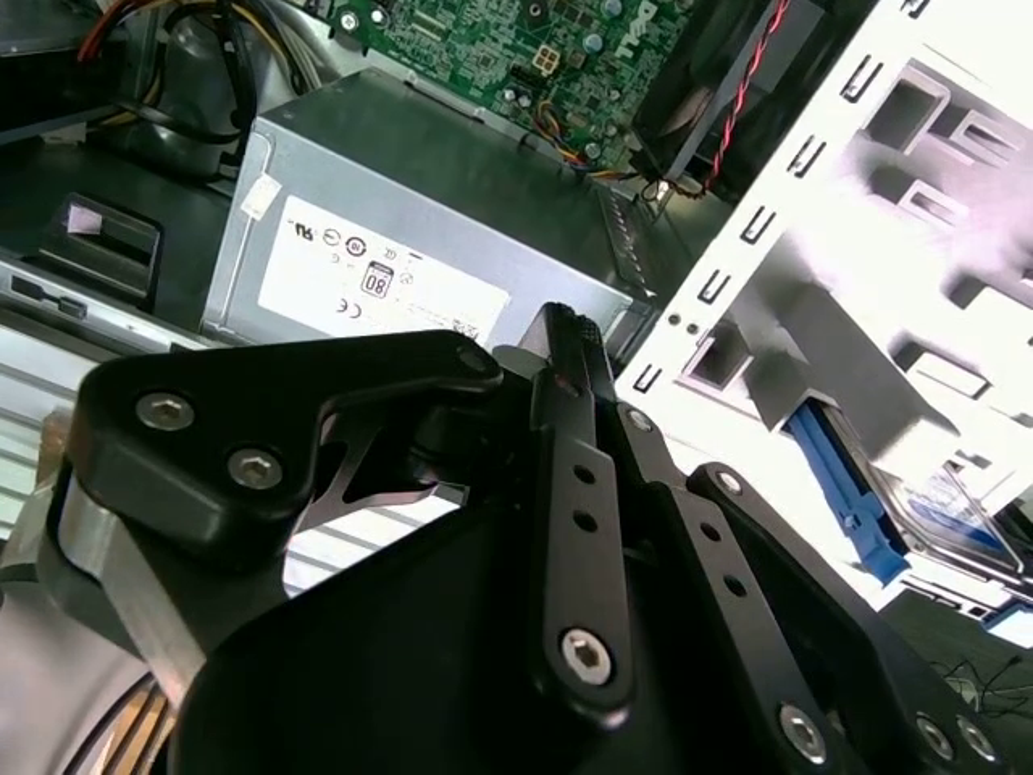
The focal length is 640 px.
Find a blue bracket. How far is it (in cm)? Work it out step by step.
Location: (859, 509)
Edges: (829, 504), (862, 485)
Span in the image = sqrt((862 - 829)^2 + (504 - 485)^2) = 38 px
Physical span ≈ 1.8 cm
Distance = focal length * physical span / span in the image = 640 * 1.8 / 38 = 30.3 cm
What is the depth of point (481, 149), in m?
0.286
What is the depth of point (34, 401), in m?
0.443
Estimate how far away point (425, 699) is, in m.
0.061
